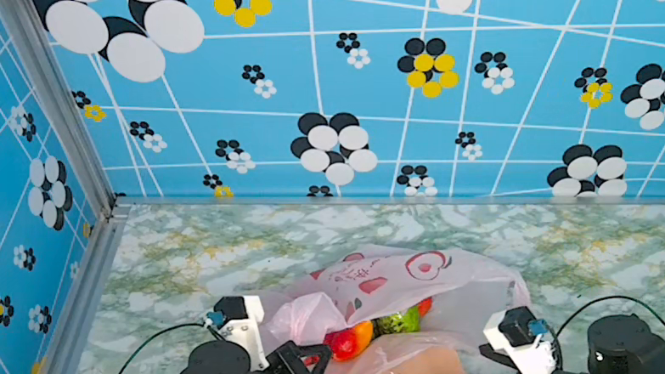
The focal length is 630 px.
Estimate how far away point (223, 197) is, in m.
1.278
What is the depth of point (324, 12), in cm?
97.5
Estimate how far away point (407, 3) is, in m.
0.966
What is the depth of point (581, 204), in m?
1.244
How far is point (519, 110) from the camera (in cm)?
111.8
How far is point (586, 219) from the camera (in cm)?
119.8
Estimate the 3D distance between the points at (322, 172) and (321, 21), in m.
0.311
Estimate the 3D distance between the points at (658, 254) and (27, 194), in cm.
109.6
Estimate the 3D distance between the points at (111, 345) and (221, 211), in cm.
33.1
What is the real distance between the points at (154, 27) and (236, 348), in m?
0.637
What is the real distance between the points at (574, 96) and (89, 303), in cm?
92.8
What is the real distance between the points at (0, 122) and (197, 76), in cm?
30.8
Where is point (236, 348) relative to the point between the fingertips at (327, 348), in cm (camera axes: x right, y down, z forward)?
-7.6, -2.4, -16.6
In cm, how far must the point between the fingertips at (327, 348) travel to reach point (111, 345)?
45.9
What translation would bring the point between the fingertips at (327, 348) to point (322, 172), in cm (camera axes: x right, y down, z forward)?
-3.8, -27.6, 46.1
